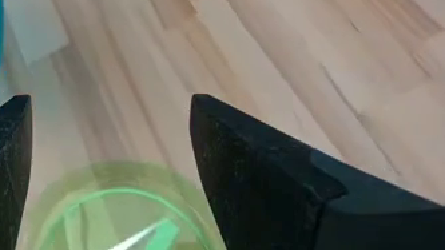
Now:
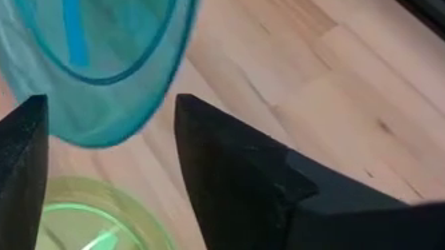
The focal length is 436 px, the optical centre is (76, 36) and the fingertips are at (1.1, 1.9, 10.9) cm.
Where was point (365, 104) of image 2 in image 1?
out of view
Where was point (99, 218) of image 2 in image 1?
[158, 205]
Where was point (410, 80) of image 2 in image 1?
out of view
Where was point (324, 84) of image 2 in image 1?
[422, 95]
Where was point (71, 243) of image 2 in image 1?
[126, 230]
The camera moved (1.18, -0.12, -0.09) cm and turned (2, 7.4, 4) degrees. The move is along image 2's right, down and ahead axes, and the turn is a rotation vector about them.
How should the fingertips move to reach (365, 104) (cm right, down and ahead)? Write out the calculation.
In image 1: out of view, so can't triangulate
Depth by eye ≈ 26.3 cm
Right of the camera ≈ 17.7 cm
Down from the camera ≈ 4.2 cm
From the fingertips = (right, down, depth) - fingertips = (17.7, 4.2, 26.3) - (1.1, 1.9, 10.9) = (16.6, 2.3, 15.4) cm
If I closed now, would that point be between the fingertips? no
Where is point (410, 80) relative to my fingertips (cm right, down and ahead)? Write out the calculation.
In image 1: out of view, so can't triangulate
Depth by eye ≈ 26.2 cm
Right of the camera ≈ 20.4 cm
Down from the camera ≈ 2.7 cm
From the fingertips = (right, down, depth) - fingertips = (20.4, 2.7, 26.2) - (1.1, 1.9, 10.9) = (19.3, 0.8, 15.3) cm
If I closed now, would that point be between the fingertips? no
